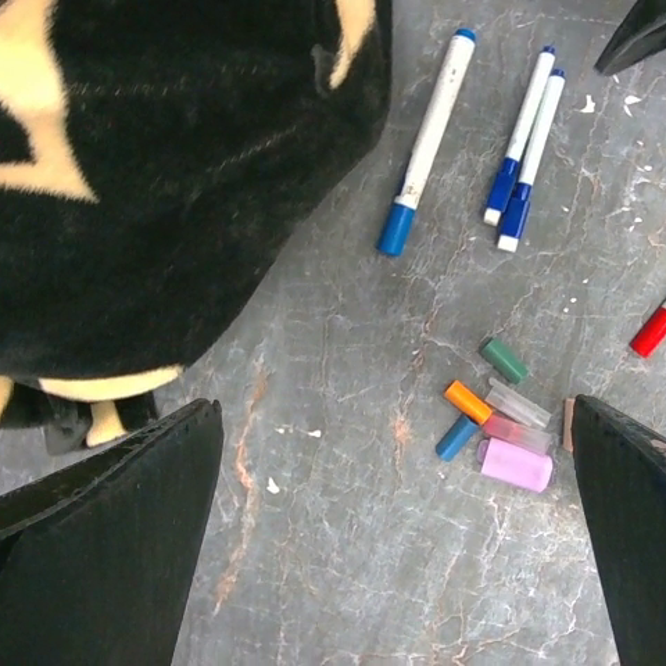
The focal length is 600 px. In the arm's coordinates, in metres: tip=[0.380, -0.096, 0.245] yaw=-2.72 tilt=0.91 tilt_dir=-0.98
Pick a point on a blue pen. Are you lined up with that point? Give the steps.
Blue pen: at (512, 222)
Where the gripper would land, going straight down: (475, 367)
Error right in the image ≈ 0.024 m
Error up in the image ≈ 0.087 m
Image right, in the arm's axes = (cos(yaw), sin(yaw)) = (cos(-2.72), sin(-2.72)) = (-0.912, -0.409)
Image up, in the arm's axes = (-sin(yaw), cos(yaw)) = (0.409, -0.912)
Move = error right × image right + error up × image up = 0.024 × (-0.912, -0.409) + 0.087 × (0.409, -0.912) = (0.014, -0.089) m
New position = tip + move = (0.380, -0.096) + (0.014, -0.089) = (0.394, -0.185) m
Length of the move = √(0.014² + (-0.089)²) = 0.090 m
Lined up (within 0.02 m)? 0.090 ≥ 0.02, so no
